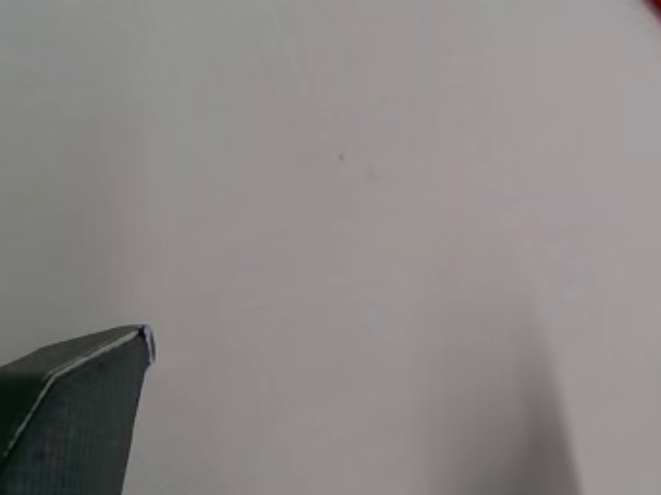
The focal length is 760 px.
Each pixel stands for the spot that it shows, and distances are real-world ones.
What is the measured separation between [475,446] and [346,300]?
2.9 cm

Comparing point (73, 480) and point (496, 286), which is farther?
point (496, 286)

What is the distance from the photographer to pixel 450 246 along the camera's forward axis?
12.7 cm

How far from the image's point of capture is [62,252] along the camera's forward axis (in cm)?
10.7

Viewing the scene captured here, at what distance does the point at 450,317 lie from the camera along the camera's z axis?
0.389 feet

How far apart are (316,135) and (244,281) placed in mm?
33

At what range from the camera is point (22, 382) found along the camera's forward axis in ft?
0.229

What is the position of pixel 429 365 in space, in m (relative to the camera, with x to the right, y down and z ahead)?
(0.015, 0.018, 0.113)

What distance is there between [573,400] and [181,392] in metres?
0.060

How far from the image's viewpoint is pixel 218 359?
105 millimetres

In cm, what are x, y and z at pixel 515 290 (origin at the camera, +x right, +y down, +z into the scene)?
(3.1, 0.7, 12.5)

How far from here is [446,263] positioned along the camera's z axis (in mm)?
124

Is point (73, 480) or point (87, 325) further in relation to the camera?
point (87, 325)

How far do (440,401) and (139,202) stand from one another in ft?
0.177

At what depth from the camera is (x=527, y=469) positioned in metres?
0.107

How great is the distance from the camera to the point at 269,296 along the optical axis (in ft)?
0.369

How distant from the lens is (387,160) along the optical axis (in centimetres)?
13.4

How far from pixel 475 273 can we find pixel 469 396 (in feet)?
0.074

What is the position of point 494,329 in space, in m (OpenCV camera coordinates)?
(0.026, 0.013, 0.119)

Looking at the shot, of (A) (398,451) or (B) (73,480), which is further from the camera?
(A) (398,451)
